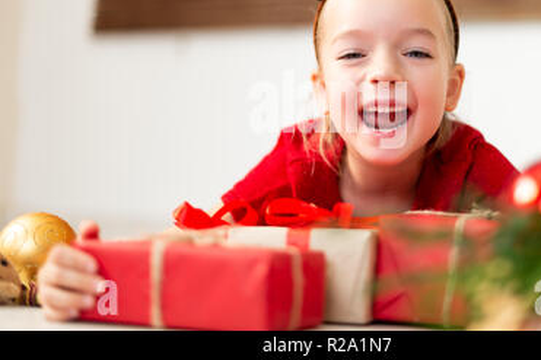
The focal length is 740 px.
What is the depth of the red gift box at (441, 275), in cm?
58.3
